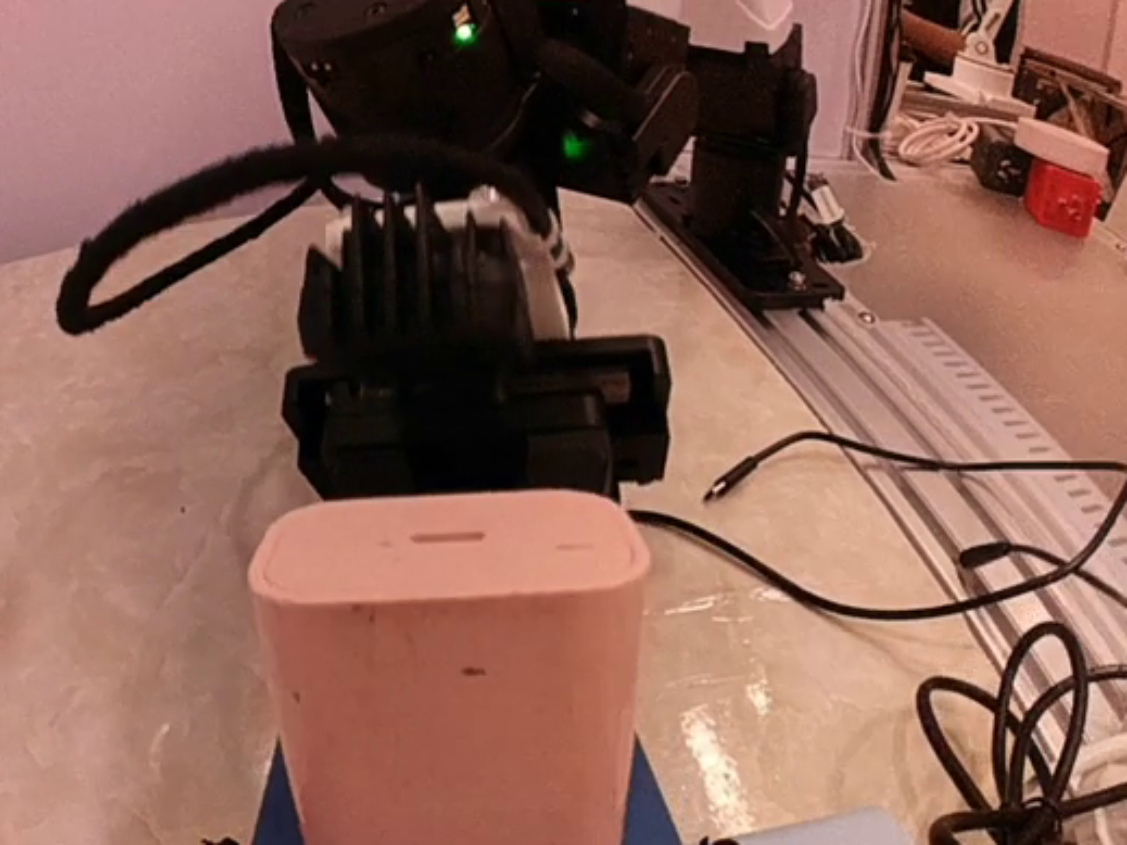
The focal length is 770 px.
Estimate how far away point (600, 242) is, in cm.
47.2
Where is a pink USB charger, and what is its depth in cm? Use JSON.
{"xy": [452, 635], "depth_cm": 7.4}
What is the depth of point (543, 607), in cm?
7.3
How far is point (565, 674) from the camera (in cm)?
7.6
